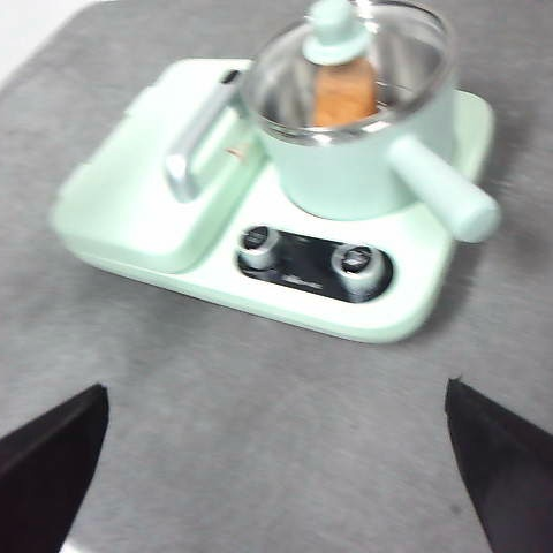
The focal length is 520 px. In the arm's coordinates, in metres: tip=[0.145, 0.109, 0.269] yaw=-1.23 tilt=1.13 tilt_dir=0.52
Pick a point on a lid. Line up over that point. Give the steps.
Lid: at (407, 40)
Where the gripper would land: below the picture
Offset right in the picture ~ 0.068 m
Offset up in the picture ~ 0.345 m
Picture right, in the arm's axes = (cos(yaw), sin(yaw)) = (cos(-1.23), sin(-1.23)) = (0.334, -0.942)
Picture up, in the arm's axes = (-sin(yaw), cos(yaw)) = (0.942, 0.334)
Move = offset right * picture right + offset up * picture up = 0.068 * (0.334, -0.942) + 0.345 * (0.942, 0.334) = (0.348, 0.051) m
Goal = tip + move = (0.145, 0.109) + (0.348, 0.051) = (0.493, 0.160) m
Distance to move = sqrt(0.348**2 + 0.051**2) = 0.352 m
Lined up before moving (within 0.02 m)? 0.352 >= 0.02, so no
